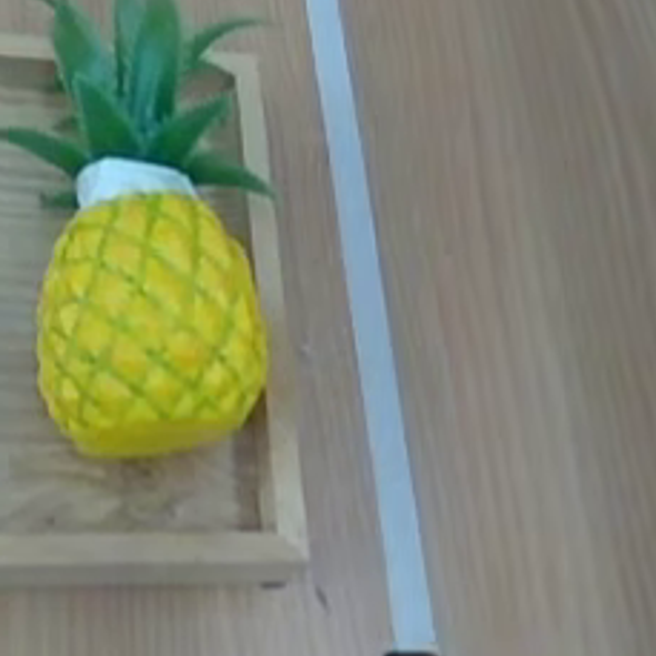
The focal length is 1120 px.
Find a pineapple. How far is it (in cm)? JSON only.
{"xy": [150, 333], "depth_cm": 25.5}
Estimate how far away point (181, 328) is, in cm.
25.6
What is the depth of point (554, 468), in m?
0.340
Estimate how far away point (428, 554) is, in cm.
32.1
